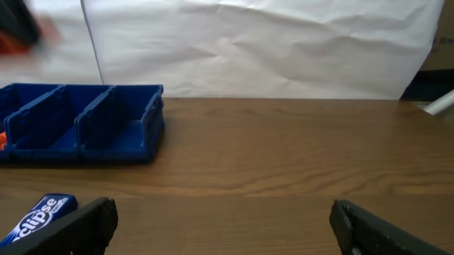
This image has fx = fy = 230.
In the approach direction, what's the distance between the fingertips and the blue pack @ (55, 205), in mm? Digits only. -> 116
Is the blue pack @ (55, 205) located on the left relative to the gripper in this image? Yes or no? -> Yes
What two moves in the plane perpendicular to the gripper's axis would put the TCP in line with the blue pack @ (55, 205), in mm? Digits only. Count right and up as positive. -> (-199, -129)
